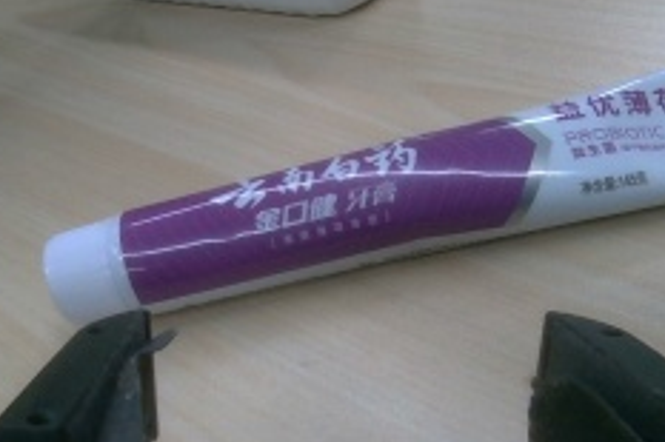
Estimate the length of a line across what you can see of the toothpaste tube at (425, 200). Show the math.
Physical size ≈ 3.0 cm
Edges: (413, 138), (436, 250)
Apparent size = √((436 − 413)² + (250 − 138)²) = 114 px
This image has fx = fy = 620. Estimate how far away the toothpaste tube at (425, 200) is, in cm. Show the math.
Depth = focal length × physical size ÷ apparent size = 620 × 3.0 ÷ 114 = 16.3 cm
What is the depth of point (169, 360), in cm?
17.6
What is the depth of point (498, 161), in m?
0.156
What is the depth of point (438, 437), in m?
0.144
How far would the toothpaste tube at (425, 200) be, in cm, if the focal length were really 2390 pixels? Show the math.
Depth = focal length × physical size ÷ apparent size = 2390 × 3.0 ÷ 114 = 62.9 cm
